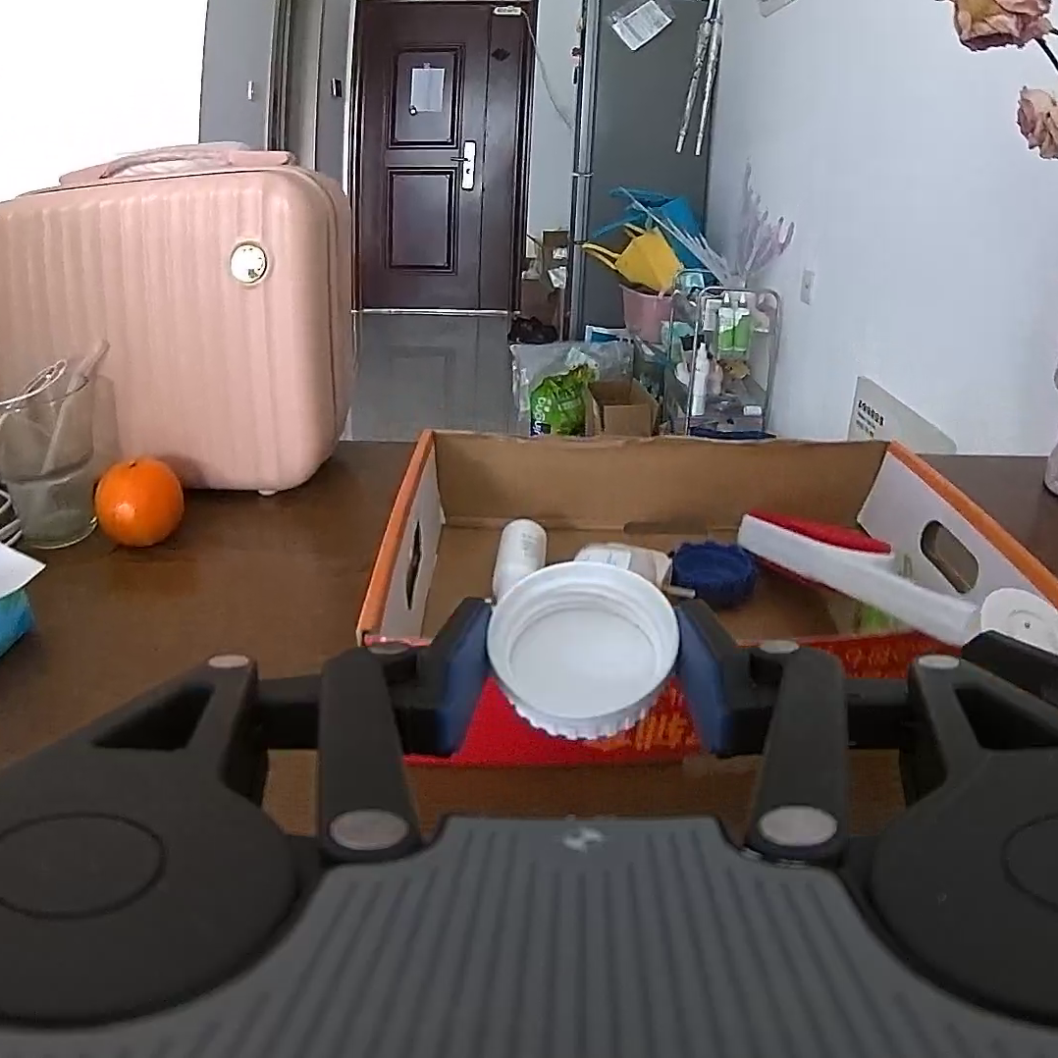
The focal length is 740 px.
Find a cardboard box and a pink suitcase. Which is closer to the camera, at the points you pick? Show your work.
Cardboard box: at (621, 408), depth ≈ 233.2 cm
Pink suitcase: at (207, 262), depth ≈ 43.1 cm
Compare the depths: 43.1 < 233.2
Closer: pink suitcase
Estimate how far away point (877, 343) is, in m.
1.497
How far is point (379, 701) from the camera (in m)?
0.085
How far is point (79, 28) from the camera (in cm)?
200.3
